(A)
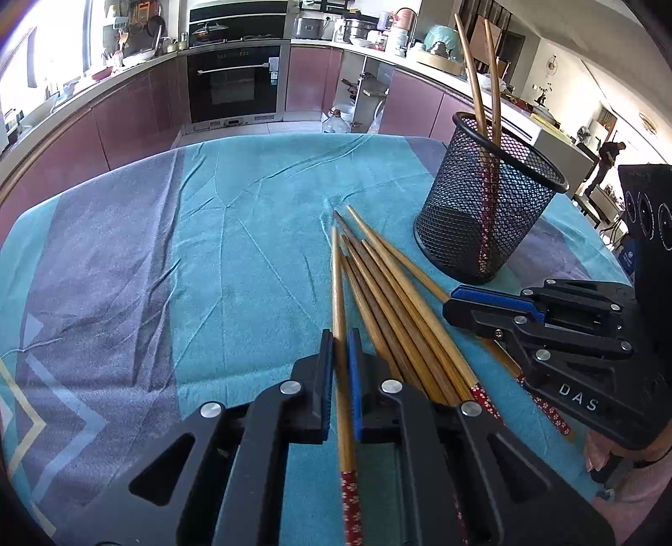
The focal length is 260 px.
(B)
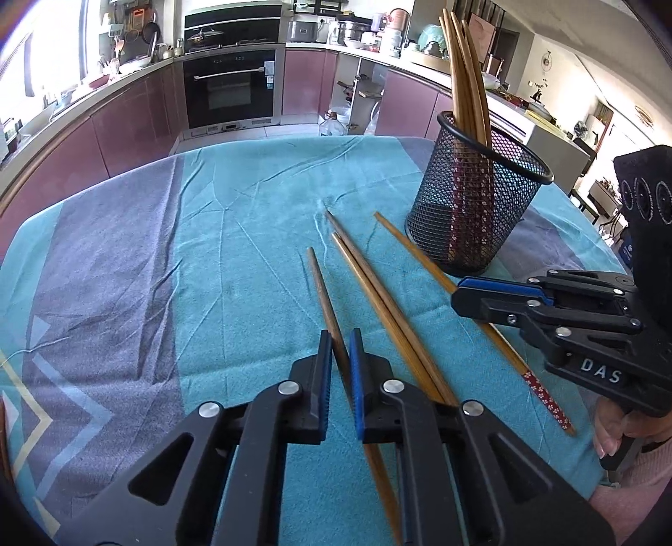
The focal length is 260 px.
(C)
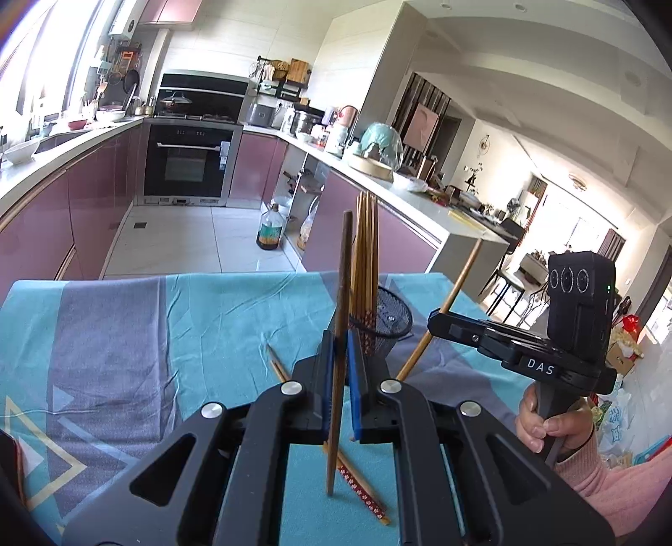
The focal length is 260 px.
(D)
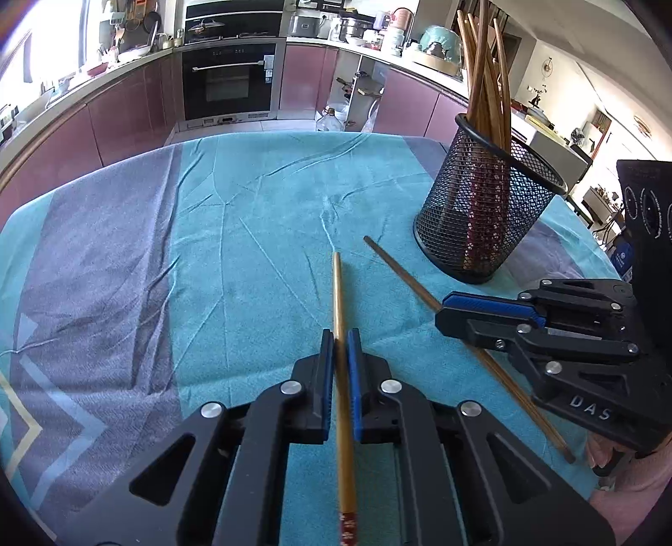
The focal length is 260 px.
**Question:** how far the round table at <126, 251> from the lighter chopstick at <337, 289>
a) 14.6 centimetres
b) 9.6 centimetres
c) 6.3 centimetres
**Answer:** a)

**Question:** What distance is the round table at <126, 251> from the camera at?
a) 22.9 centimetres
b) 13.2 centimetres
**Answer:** b)

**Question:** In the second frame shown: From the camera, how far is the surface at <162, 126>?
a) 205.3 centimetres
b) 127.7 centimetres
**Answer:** b)

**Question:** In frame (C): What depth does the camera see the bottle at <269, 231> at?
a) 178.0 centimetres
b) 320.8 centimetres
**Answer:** a)

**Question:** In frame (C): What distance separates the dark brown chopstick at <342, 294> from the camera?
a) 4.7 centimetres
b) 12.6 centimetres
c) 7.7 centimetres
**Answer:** b)

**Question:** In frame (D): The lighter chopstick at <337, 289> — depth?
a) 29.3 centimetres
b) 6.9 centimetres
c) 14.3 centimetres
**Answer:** c)

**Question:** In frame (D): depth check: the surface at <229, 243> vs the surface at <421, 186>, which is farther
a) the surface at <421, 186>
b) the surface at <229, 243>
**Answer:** a)

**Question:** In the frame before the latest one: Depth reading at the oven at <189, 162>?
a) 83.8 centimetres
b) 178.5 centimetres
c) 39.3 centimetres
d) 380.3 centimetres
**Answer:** b)

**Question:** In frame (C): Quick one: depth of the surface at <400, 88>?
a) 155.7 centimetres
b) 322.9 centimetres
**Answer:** a)

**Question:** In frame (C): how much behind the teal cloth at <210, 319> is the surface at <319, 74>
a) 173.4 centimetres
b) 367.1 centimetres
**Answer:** a)

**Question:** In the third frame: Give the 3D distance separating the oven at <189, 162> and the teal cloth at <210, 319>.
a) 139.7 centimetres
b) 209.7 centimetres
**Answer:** b)

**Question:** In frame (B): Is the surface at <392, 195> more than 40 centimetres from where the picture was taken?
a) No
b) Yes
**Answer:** a)

